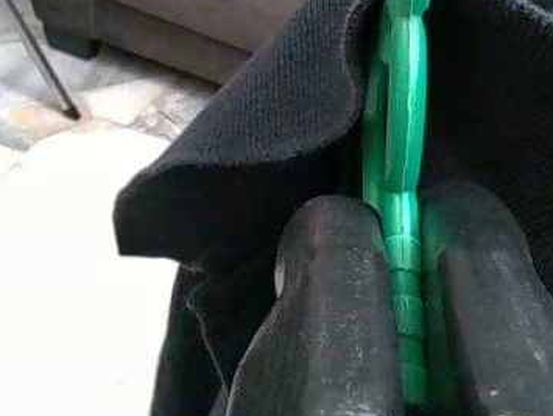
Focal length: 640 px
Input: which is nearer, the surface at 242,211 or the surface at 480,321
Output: the surface at 480,321
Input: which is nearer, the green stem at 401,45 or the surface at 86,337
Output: the green stem at 401,45
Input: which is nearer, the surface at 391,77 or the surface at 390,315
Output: the surface at 390,315
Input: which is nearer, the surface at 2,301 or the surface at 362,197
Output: the surface at 362,197
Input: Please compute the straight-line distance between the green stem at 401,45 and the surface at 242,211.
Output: 39 mm
